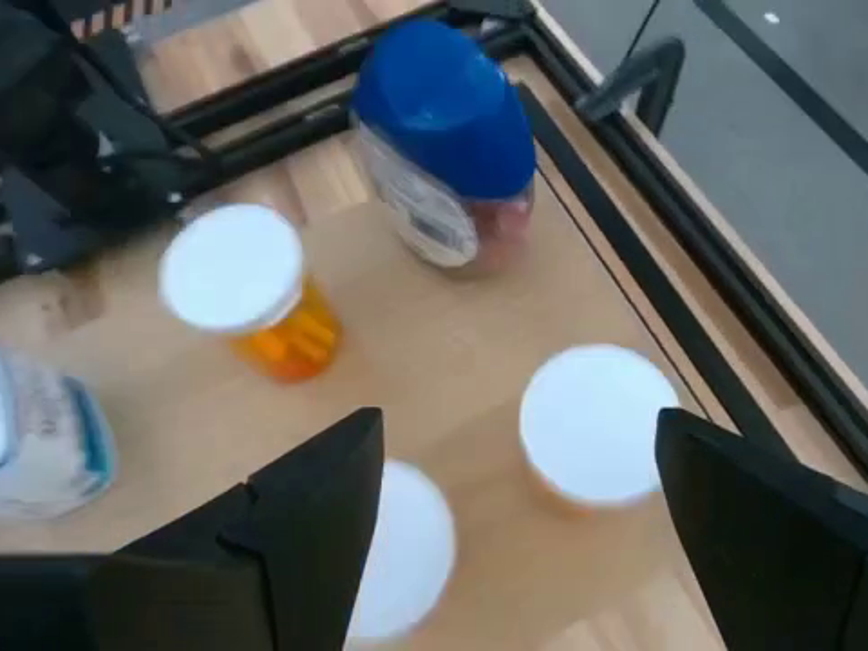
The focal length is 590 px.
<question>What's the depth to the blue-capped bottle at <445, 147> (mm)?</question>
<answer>The depth is 181mm.</answer>
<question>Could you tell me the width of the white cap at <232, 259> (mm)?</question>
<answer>It's about 46mm across.</answer>
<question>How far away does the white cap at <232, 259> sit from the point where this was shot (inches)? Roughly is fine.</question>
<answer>Estimated at 7in.</answer>
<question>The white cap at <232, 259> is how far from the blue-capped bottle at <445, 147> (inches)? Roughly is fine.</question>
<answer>Approximately 3in.</answer>
